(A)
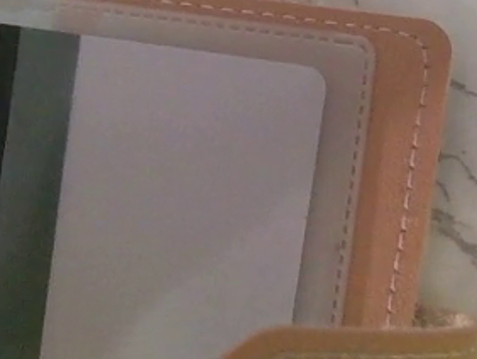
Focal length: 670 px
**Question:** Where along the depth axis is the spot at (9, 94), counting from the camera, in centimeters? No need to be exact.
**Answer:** 9

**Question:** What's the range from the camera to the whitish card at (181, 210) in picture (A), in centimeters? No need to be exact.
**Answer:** 9

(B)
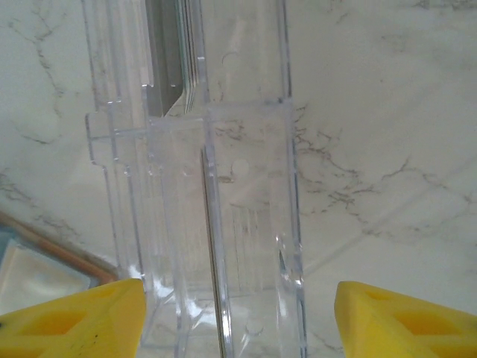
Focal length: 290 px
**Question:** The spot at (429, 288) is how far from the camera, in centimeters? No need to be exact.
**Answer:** 17

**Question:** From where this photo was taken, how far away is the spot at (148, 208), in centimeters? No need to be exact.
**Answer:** 18

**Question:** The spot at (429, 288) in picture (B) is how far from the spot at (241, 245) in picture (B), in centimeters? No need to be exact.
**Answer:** 11

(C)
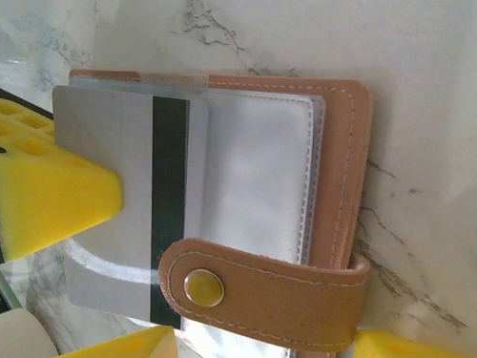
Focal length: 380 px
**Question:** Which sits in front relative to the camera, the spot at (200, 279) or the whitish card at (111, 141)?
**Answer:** spot at (200, 279)

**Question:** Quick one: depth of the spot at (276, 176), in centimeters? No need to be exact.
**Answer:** 10

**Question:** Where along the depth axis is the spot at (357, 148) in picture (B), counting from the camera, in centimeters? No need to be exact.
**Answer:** 17

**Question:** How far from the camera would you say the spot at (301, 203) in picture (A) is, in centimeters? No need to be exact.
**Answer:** 9

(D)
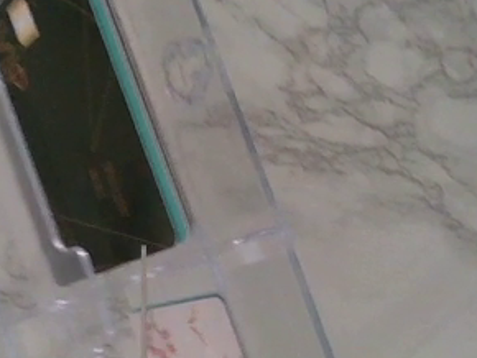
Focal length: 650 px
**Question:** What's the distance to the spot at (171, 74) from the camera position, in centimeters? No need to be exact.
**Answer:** 27

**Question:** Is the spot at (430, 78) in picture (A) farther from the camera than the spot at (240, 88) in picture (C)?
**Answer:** No

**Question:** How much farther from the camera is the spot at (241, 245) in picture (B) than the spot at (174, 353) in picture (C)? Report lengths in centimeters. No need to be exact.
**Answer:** 9

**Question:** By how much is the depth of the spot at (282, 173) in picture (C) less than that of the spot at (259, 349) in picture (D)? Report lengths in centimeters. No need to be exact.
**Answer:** 16

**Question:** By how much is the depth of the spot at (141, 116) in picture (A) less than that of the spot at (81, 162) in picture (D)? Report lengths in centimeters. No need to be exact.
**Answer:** 8

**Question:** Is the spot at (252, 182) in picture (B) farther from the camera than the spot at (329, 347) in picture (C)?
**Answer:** Yes

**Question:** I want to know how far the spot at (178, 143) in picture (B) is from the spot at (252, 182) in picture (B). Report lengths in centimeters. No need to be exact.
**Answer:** 5

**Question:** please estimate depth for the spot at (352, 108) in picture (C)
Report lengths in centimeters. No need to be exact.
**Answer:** 9

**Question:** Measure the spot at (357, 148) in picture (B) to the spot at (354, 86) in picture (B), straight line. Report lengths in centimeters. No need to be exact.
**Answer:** 3

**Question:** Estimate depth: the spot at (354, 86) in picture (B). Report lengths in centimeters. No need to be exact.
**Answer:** 16

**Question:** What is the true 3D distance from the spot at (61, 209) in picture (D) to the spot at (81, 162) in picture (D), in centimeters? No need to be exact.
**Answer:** 2

